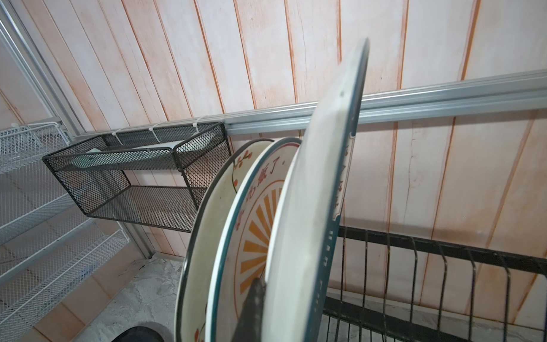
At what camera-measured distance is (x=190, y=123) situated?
0.348 metres

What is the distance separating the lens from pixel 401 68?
0.865 feet

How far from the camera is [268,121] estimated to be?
0.312 m

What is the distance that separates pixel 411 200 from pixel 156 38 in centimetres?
51.0

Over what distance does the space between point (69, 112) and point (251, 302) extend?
66.4 cm

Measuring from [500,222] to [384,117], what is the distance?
246 millimetres

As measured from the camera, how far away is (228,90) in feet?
1.163

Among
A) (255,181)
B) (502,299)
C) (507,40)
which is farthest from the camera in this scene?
(502,299)

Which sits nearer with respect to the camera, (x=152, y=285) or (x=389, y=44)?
(x=389, y=44)

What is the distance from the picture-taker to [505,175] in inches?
10.87

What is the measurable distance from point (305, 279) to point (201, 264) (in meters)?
0.063

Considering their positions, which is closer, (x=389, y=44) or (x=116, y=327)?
(x=389, y=44)

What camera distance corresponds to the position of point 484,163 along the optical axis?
278mm

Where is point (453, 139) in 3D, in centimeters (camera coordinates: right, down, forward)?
(24.6, -4.0, 27.8)

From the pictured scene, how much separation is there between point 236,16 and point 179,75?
5.80 inches

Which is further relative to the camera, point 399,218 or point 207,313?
point 399,218

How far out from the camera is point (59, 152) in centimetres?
37.3

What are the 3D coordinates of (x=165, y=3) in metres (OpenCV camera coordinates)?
(-0.175, -0.253, 0.324)

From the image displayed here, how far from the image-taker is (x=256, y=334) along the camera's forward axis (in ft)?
0.208

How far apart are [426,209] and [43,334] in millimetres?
862

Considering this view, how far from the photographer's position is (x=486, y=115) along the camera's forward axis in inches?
10.07

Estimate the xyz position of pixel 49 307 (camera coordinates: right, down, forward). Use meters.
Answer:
(-0.445, 0.253, 0.382)

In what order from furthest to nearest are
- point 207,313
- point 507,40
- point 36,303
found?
point 36,303 > point 507,40 > point 207,313
